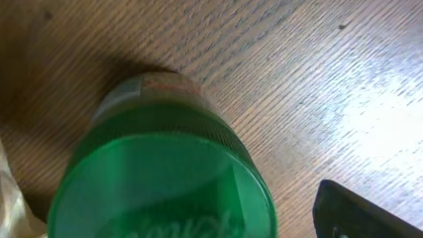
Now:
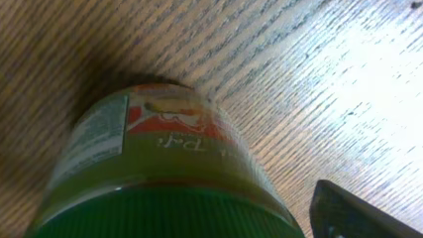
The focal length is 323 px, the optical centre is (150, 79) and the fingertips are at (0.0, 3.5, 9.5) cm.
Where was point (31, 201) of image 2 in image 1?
[65, 158]
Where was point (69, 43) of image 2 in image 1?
[103, 41]
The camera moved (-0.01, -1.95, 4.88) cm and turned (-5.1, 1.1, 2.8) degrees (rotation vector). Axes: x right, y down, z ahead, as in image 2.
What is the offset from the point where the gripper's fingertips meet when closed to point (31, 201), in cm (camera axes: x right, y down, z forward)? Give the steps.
Same point in image 1: (65, 158)
Lens distortion: small
With the camera's turn undone = (65, 158) rotated by (5.1, -1.1, -2.8) degrees = (63, 133)
Disparity in y = 133 − 201 = -68 px
Pixels from centre = 133 − 79 = 54 px
Depth = (focal length × move down − pixels from centre × move ahead) / disparity = (323 × (-1.95) − 54 × 4.88) / (-68) = (-629.85 − 263.52) / (-68) = -893.37 / (-68) = 13.1 cm
Right of the camera = (x − centre x) × depth / focal length = (31 − 150) × 13.1 / 323 = -4.8 cm
Down from the camera = (y − centre y) × depth / focal length = (201 − 79) × 13.1 / 323 = 4.9 cm
Offset = (right, down, depth) − fingertips = (-4.8, 4.9, 13.1) − (0.0, 3.5, 9.5) = (-4.8, 1.4, 3.6) cm
Is that point where the fingertips would close? no
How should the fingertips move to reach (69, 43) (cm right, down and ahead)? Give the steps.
Same point in image 1: (103, 41)
Lens distortion: small
With the camera's turn undone = (103, 41) rotated by (5.1, -1.1, -2.8) degrees = (93, 14)
Disparity in y = 14 − 43 = -29 px
Pixels from centre = 14 − 79 = -65 px
Depth = (focal length × move down − pixels from centre × move ahead) / disparity = (323 × (-1.95) − (-65) × 4.88) / (-29) = (-629.85 − (-317.2)) / (-29) = -312.65 / (-29) = 10.8 cm
Right of the camera = (x − centre x) × depth / focal length = (69 − 150) × 10.8 / 323 = -2.7 cm
Down from the camera = (y − centre y) × depth / focal length = (43 − 79) × 10.8 / 323 = -1.2 cm
Offset = (right, down, depth) − fingertips = (-2.7, -1.2, 10.8) − (0.0, 3.5, 9.5) = (-2.7, -4.7, 1.3) cm
Is that point where the fingertips would close? no
